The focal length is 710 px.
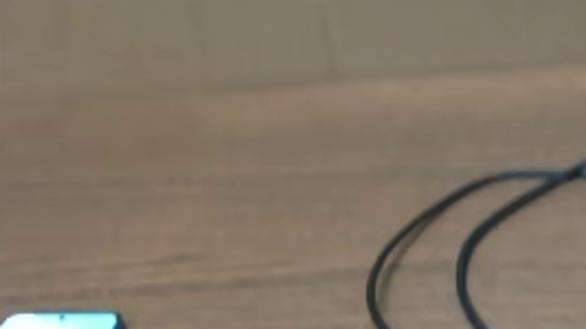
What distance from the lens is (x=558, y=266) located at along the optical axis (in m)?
0.369

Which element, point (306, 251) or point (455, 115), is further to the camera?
point (455, 115)

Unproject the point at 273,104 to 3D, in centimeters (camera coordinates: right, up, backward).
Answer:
(-1.6, 5.3, -62.6)

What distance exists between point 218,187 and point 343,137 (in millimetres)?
103

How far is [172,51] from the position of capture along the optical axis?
0.686 meters

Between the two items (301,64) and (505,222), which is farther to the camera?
(301,64)

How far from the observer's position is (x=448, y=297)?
14.44 inches

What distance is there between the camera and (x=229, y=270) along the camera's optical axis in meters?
0.427

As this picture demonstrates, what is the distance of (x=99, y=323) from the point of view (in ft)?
1.291

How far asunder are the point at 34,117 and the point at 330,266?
420mm

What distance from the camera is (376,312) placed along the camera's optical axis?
33.6 cm

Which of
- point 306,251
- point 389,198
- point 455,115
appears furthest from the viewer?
point 455,115

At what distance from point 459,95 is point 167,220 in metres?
0.249

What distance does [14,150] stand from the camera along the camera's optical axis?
0.652 metres

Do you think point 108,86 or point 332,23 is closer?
point 332,23

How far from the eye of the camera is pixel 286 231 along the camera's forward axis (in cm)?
45.1

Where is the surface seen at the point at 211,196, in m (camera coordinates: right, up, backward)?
(-0.056, -0.022, -0.509)

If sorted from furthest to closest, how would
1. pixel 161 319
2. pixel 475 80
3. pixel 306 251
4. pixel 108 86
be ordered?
pixel 108 86 > pixel 475 80 > pixel 306 251 > pixel 161 319

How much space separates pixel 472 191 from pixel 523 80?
16.8 centimetres

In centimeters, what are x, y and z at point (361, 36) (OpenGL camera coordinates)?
(6.0, 11.2, -62.0)

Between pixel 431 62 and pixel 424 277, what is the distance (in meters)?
0.276

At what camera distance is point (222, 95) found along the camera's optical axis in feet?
2.177

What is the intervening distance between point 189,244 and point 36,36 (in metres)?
0.367
